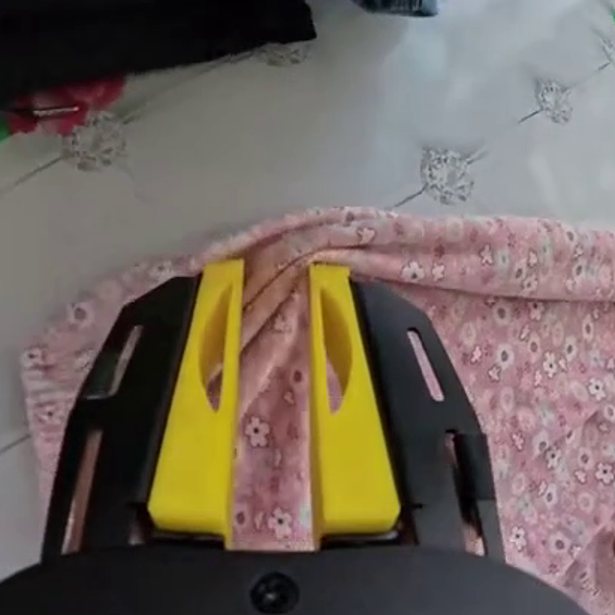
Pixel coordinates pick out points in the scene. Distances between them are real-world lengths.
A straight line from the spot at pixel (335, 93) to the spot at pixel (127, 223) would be 0.140m long.
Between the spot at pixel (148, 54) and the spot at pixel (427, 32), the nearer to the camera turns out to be the spot at pixel (148, 54).
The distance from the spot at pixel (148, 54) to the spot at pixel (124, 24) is 0.021m.
